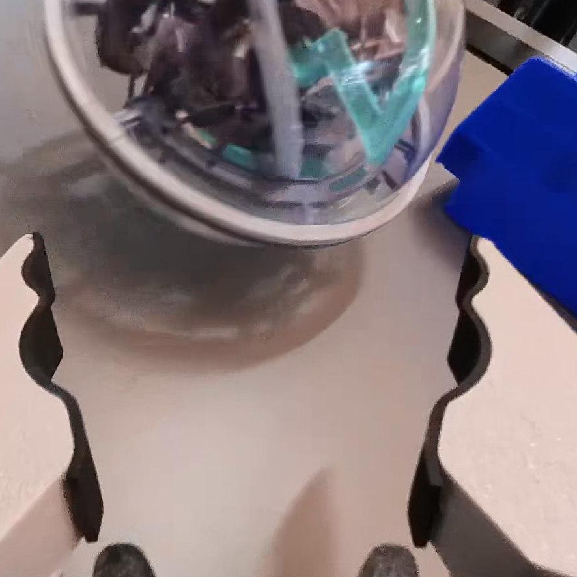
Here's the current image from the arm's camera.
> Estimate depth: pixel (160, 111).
16cm
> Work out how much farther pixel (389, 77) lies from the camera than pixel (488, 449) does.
10cm
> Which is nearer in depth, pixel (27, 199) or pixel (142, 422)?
pixel (142, 422)
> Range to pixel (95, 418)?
18cm
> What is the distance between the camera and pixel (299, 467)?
19cm
